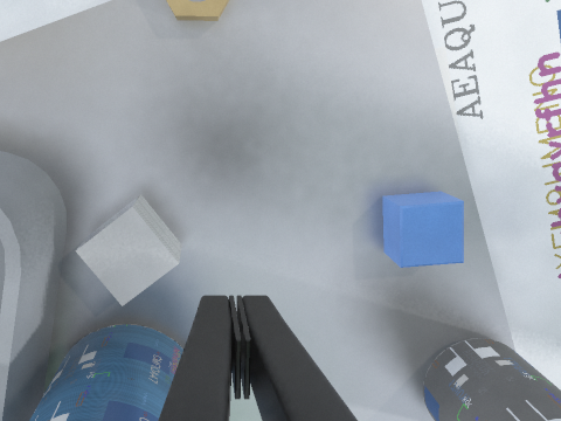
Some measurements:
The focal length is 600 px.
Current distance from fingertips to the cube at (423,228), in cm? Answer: 13.2 cm.
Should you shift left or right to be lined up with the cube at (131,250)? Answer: It's left for the cube at (131,250).
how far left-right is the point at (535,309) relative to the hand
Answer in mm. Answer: My estimate is 160 mm right.
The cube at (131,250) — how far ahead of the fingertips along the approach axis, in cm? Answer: Looks like 9.6 cm.
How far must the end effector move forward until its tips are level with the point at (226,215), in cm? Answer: Around 12.8 cm to go.
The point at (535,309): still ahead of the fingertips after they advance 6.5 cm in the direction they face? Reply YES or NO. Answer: YES
